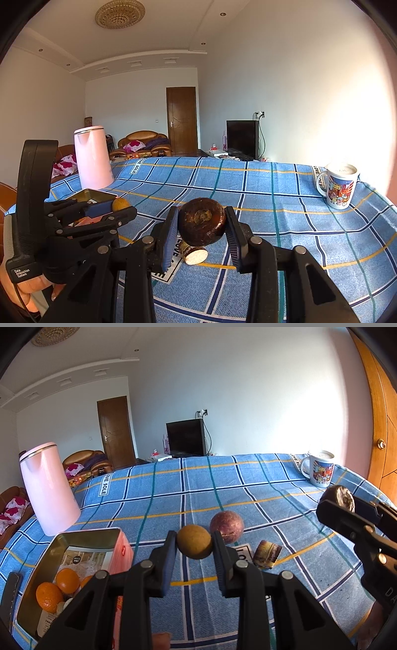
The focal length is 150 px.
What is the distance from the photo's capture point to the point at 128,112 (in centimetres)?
379.1

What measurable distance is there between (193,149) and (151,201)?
173.20 inches

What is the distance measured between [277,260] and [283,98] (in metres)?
1.57

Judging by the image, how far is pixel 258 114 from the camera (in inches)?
64.39

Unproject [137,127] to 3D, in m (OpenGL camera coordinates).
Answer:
(-1.801, 1.251, -3.984)

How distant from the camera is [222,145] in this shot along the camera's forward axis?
9.760 ft

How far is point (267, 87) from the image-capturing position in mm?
1382

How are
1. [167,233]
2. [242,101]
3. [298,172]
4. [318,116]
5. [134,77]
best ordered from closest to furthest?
[167,233] < [298,172] < [318,116] < [242,101] < [134,77]

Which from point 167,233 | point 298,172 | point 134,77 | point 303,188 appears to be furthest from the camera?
point 134,77

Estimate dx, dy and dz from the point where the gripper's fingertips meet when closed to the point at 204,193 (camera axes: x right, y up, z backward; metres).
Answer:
(0.010, -0.021, -0.267)

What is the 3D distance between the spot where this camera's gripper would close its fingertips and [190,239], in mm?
33

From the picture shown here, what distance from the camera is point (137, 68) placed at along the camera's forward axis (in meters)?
3.39

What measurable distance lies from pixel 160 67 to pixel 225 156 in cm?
357.2

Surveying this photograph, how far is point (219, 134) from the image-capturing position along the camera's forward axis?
9.928 feet

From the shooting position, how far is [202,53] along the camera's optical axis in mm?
2969

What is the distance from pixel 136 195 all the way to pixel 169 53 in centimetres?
387.7

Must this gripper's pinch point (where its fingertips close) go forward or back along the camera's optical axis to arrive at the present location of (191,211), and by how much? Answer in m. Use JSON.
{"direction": "back", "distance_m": 0.021}

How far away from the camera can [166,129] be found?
168.22 inches

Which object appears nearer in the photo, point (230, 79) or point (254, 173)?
point (254, 173)

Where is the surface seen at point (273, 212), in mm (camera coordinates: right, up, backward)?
(154, -86, -286)

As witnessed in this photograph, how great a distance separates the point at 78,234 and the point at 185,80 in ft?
15.75

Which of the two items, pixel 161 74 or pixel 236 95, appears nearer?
pixel 236 95

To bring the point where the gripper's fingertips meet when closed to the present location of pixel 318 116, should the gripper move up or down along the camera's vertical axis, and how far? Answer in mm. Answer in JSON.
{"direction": "up", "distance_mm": 463}

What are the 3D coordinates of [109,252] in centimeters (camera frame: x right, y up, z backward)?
(-4.8, -4.3, -6.1)

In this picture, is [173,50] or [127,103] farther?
[127,103]

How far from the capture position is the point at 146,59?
9.797 feet

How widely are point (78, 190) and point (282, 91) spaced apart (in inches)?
66.78
